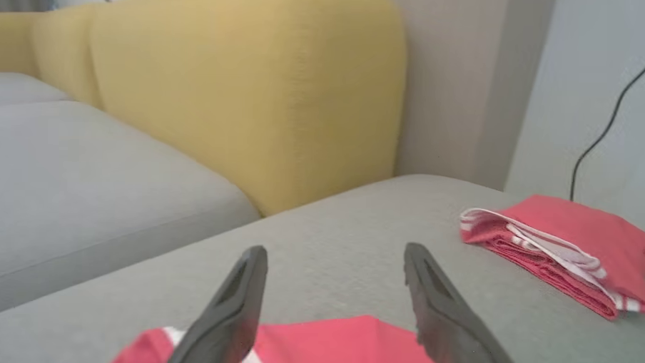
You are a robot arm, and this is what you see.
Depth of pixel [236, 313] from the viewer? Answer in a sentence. From where the picture was taken, pixel [236, 313] is about 3.1 inches away.
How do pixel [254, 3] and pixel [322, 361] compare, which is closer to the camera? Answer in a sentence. Of pixel [254, 3] and pixel [322, 361], the camera is closer to pixel [322, 361].
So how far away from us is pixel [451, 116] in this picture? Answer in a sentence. From the viewpoint of this photo, pixel [451, 116] is 27.5 inches away.
